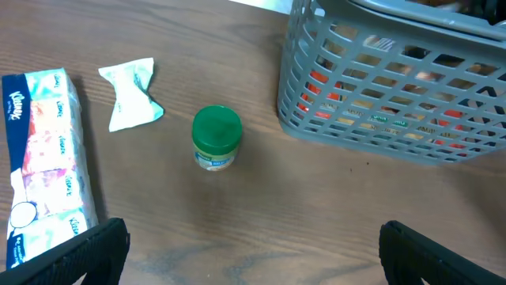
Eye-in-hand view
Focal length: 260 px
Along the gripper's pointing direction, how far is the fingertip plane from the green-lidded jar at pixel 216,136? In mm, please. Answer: 230 millimeters.
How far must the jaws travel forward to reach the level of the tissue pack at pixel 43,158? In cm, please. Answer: 19.3 centimeters.
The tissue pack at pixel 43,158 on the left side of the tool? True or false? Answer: True.
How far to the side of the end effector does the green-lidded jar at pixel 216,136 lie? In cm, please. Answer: Left: 4.8 centimeters.
